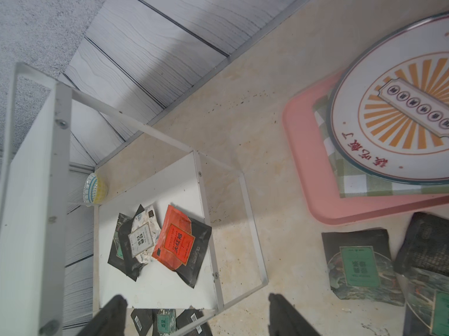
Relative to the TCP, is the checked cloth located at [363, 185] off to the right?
Yes
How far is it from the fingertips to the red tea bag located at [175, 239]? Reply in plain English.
The red tea bag located at [175, 239] sits 18.4 centimetres from the gripper's fingertips.
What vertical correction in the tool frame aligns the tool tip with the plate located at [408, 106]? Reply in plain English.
In the gripper's frame, the plate located at [408, 106] sits relative to its pointing line, up or down, at 6.1 centimetres up.
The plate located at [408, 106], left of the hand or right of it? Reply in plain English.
The plate located at [408, 106] is positioned to the gripper's right.
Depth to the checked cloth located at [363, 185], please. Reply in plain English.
The camera is separated from the checked cloth located at [363, 185] by 27.1 centimetres.
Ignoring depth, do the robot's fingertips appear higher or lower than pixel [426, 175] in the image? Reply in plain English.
The robot's fingertips are lower in the image.
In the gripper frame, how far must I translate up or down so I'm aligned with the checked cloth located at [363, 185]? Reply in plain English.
The up/down offset of the checked cloth located at [363, 185] from the tool axis, in the tool frame, is 3.1 centimetres down.
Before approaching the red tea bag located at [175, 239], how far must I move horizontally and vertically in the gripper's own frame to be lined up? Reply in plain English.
The alignment correction needed for the red tea bag located at [175, 239] in the end effector's frame is 3.5 centimetres left and 9.7 centimetres down.
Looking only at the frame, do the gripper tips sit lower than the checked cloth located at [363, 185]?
Yes.
